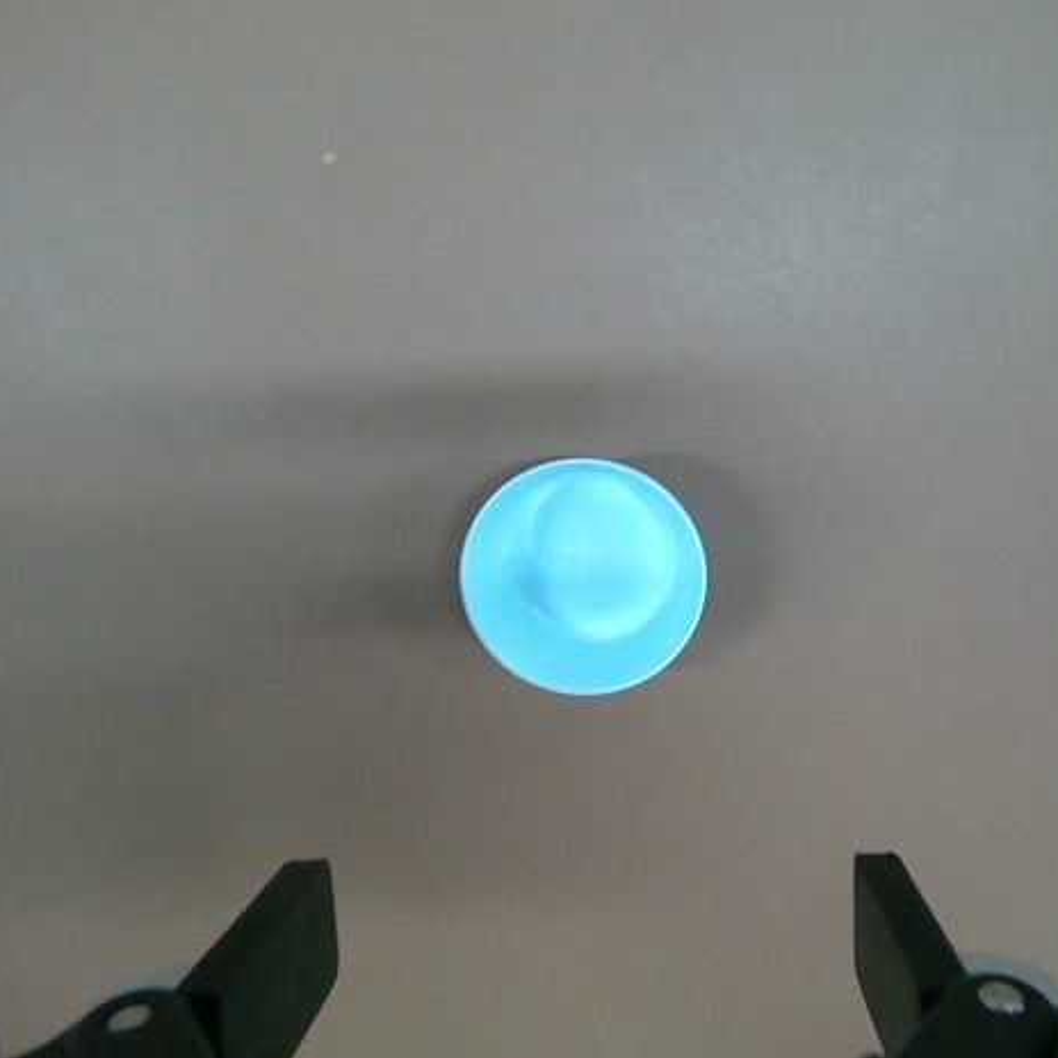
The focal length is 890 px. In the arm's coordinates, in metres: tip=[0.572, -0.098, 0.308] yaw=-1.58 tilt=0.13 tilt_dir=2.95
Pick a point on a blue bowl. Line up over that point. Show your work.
Blue bowl: at (584, 575)
Spot straight below the gripper: (640, 520)
Gap right in the picture ≈ -0.031 m
Gap up in the picture ≈ -0.031 m
Picture right, in the arm's axes = (cos(yaw), sin(yaw)) = (cos(-1.58), sin(-1.58)) = (-0.009, -1.000)
Picture up, in the arm's axes = (-sin(yaw), cos(yaw)) = (1.000, -0.009)
Move = gap right * picture right + gap up * picture up = -0.031 * (-0.009, -1.000) + (-0.031) * (1.000, -0.009) = (-0.031, 0.031) m
Target = tip + move = (0.572, -0.098) + (-0.031, 0.031) = (0.541, -0.067) m
Length of the move = sqrt((-0.031)^2 + 0.031^2) = 0.044 m
Lined up before moving (within 0.02 m)? 0.044 >= 0.02, so no
